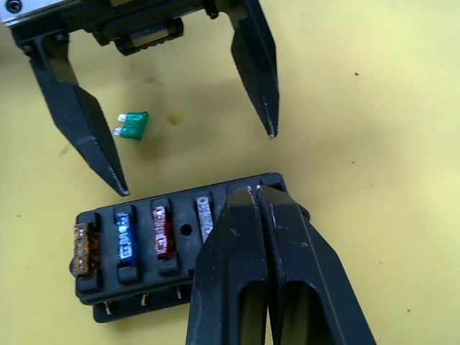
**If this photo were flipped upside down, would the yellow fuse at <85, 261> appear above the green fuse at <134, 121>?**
yes

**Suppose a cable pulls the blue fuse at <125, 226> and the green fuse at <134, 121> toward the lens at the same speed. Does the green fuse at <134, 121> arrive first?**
no

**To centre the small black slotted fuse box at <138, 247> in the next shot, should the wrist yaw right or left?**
left

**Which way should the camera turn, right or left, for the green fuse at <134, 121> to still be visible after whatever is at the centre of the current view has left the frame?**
left

